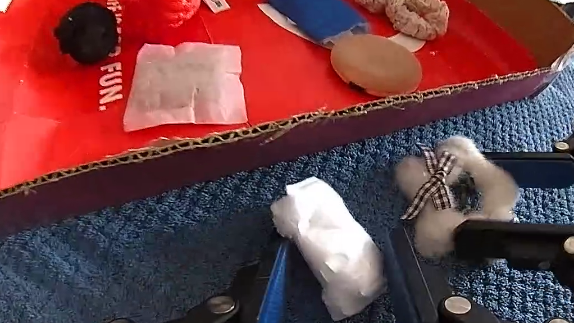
If a cord tied at the lens exactly reached the black pom-pom, would it be too short for the beige scrunchie?
A) no
B) yes
B
Which way do you tap the black pom-pom, left or right in this view, to close the gap between it and the beige scrunchie?
A) right
B) left
A
A shout from the camera bounces off each object. Which of the beige scrunchie or the black pom-pom sends its echo back slower?
A) the black pom-pom
B) the beige scrunchie
B
Which way, leftward or rightward in the camera's view, must the fluffy white plush toy be slid to knock into the black pom-pom?
A) rightward
B) leftward
B
Which half of the photo would you search to find the fluffy white plush toy, left or right?
A) left
B) right
B
In pixel coordinates where y counts downward from the top row, which of the fluffy white plush toy or the beige scrunchie has the smaller y value?
A) the beige scrunchie
B) the fluffy white plush toy
A
